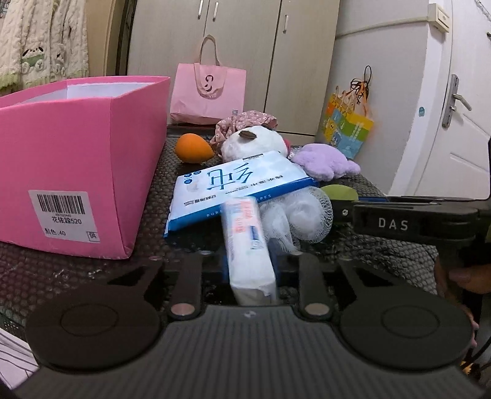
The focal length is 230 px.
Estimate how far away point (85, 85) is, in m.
0.29
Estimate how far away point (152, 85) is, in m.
0.18
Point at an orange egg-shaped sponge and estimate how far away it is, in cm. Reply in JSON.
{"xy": [193, 147], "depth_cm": 28.6}
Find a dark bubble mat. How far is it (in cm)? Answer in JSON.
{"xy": [77, 276], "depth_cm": 11.5}
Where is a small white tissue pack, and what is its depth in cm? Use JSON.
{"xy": [245, 242], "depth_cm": 11.9}
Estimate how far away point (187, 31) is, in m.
0.85
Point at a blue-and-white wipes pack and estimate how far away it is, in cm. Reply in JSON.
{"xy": [233, 184], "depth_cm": 18.9}
